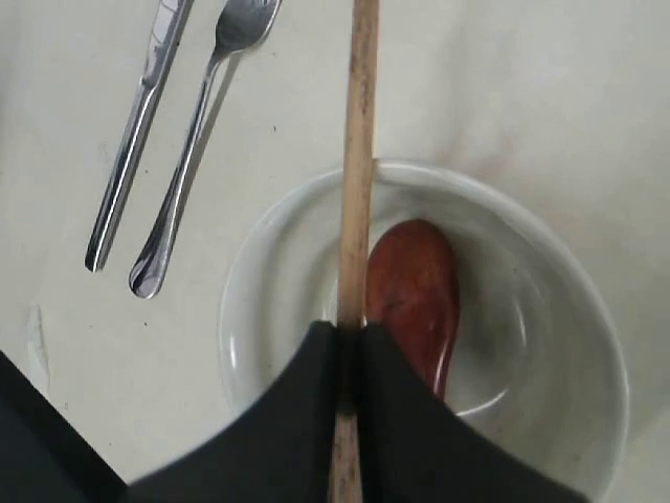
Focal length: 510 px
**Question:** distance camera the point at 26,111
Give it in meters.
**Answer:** 0.308 meters

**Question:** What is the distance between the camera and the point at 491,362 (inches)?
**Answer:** 7.4 inches

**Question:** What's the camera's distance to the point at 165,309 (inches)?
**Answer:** 10.9 inches

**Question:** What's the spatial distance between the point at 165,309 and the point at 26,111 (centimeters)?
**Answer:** 14.9 centimeters

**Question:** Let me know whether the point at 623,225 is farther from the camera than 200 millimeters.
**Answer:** no

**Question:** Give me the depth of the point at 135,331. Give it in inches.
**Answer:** 11.4 inches

